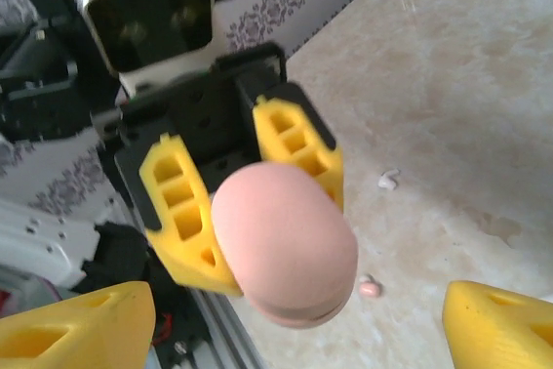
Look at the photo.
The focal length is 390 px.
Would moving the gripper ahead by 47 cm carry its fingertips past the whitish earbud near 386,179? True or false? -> true
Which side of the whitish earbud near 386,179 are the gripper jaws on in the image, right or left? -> left
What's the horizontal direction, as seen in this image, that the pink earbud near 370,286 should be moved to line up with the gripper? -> left
